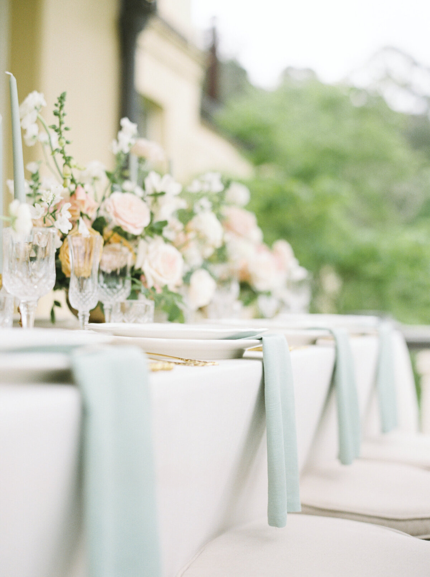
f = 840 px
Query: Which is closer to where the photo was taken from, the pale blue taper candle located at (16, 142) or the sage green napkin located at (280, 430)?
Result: The sage green napkin
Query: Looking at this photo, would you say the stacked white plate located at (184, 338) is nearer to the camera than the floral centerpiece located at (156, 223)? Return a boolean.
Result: True
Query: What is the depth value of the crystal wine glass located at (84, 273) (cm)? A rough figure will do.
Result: 150 centimeters
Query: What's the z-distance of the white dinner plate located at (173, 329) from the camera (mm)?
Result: 1278 millimeters
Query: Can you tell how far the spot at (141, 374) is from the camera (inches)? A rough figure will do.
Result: 39 inches
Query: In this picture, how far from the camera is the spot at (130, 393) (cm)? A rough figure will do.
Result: 98 centimeters
